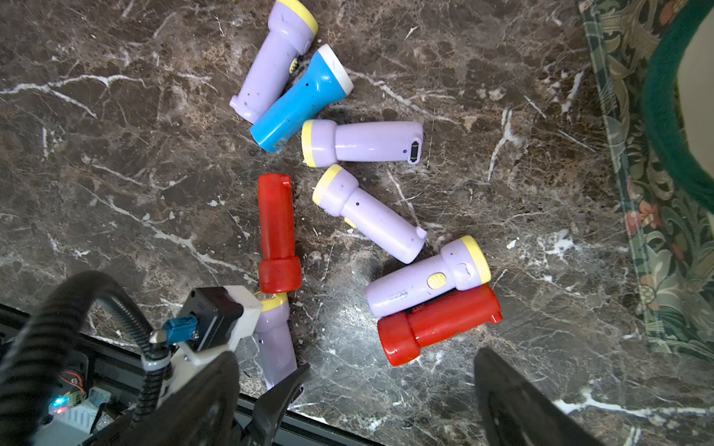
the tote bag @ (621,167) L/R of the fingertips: right
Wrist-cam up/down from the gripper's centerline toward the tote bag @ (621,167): up
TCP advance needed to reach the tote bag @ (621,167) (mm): 178
